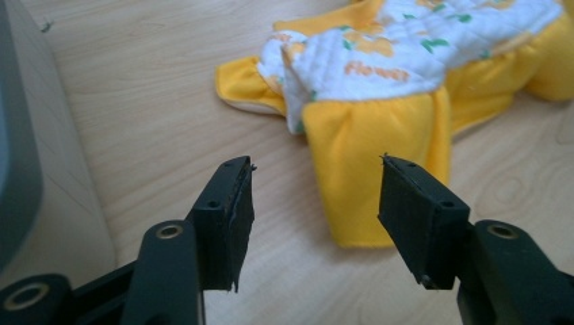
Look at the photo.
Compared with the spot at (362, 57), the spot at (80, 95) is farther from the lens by 2.7 inches.
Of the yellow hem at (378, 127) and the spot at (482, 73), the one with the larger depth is the spot at (482, 73).
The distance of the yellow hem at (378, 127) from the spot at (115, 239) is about 5.9 inches.
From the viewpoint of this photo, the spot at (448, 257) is 2.9 inches away.
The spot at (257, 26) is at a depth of 10.6 inches.
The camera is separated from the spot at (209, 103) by 8.5 inches.
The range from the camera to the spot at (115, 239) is 6.3 inches.
